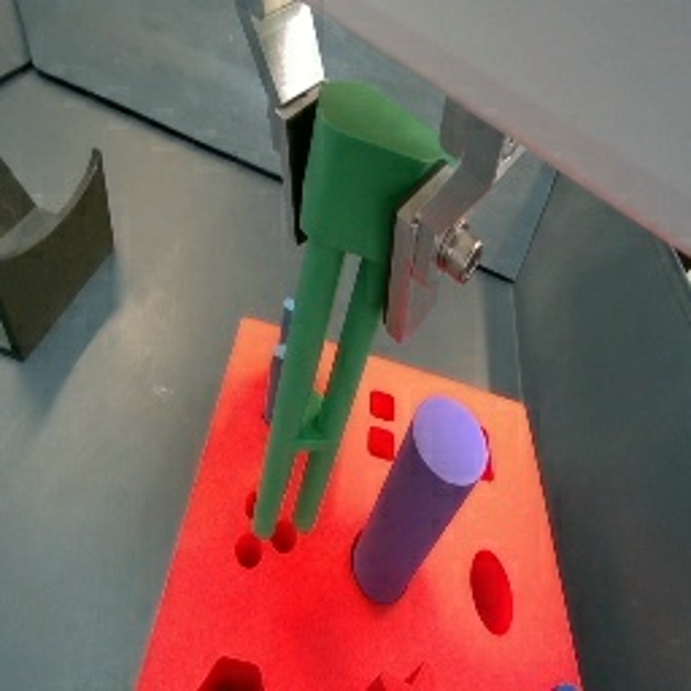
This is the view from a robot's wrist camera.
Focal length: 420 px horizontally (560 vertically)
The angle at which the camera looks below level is 45°.
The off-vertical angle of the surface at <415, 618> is 89°.
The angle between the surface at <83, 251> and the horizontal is 90°.
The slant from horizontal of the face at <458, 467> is 0°.
